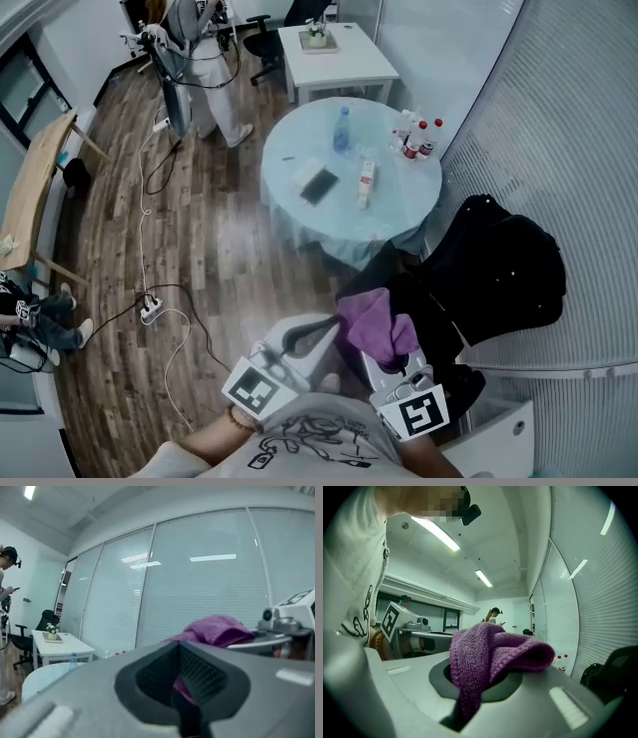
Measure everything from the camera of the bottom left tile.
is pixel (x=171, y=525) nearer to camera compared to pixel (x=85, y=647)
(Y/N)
Y.
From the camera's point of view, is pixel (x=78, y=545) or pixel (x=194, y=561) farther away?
Pixel (x=78, y=545).
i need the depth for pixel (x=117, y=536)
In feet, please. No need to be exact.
5 feet.
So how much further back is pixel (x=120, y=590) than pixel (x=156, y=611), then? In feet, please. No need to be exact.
1 foot.
